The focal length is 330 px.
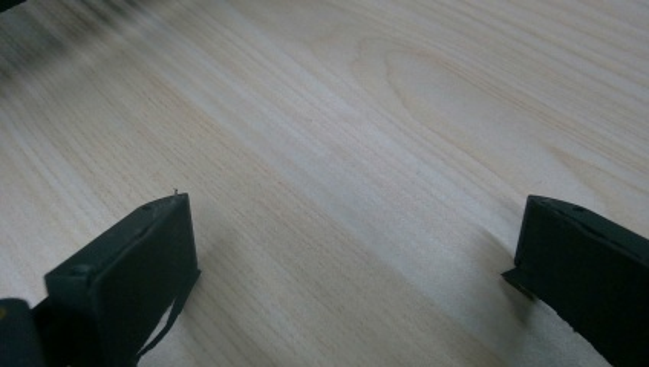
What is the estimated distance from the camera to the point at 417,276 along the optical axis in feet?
0.34

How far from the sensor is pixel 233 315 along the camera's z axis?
0.10 m

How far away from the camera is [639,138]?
0.12m

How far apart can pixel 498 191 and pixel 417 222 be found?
31 mm

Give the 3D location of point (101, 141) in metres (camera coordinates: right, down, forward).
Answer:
(-0.087, -0.017, 0.129)

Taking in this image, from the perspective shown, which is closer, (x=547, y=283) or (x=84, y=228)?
(x=547, y=283)

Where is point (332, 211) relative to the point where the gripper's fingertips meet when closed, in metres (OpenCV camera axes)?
(-0.006, 0.001, 0.001)

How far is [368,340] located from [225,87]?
10.9cm

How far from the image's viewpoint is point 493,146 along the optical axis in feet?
0.40

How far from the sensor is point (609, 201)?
11.0 centimetres

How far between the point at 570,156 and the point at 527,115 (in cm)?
2.1

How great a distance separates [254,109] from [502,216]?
0.324ft

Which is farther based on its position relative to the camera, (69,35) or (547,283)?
(69,35)

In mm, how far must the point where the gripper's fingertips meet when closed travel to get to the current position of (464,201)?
39

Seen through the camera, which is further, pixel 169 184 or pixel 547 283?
pixel 169 184

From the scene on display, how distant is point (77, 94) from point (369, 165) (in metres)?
0.13

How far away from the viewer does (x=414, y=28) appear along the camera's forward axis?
0.15 m

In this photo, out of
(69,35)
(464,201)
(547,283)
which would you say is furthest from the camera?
(69,35)

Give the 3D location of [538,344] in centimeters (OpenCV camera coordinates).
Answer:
(5.7, 4.3, 8.8)

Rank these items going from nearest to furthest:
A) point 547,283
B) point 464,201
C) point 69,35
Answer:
1. point 547,283
2. point 464,201
3. point 69,35

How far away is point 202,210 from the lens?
0.377 feet

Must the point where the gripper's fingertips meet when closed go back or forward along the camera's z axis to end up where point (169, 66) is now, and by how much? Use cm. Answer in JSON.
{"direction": "forward", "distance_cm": 3.2}

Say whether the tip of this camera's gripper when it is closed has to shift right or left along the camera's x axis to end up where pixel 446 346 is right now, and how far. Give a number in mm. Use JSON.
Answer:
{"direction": "right", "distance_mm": 26}

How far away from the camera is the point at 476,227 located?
108mm

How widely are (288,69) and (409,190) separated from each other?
0.07 m

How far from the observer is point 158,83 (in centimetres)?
14.1

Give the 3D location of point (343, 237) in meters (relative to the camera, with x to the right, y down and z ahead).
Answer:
(0.007, 0.017, 0.109)
